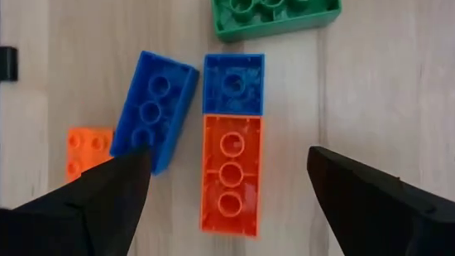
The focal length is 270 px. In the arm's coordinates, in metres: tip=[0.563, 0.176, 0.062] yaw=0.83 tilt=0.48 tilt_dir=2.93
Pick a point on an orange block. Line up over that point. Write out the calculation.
Orange block: at (232, 131)
Going straight down, the gripper lands at: (244, 145)
Offset right in the image ≈ -0.007 m
Offset up in the image ≈ 0.008 m
Image right, in the arm's axes = (cos(yaw), sin(yaw)) = (cos(0.83), sin(0.83)) = (0.675, 0.738)
Image up, in the arm's axes = (-sin(yaw), cos(yaw)) = (-0.738, 0.675)
Move = offset right · image right + offset up · image up = -0.007 · (0.675, 0.738) + 0.008 · (-0.738, 0.675) = (-0.011, 0.000) m
New position = tip + move = (0.563, 0.176) + (-0.011, 0.000) = (0.552, 0.176) m
Distance to move = √((-0.011)² + 0.000²) = 0.011 m
Lined up to begin with (within 0.02 m)? 0.011 < 0.02, so yes
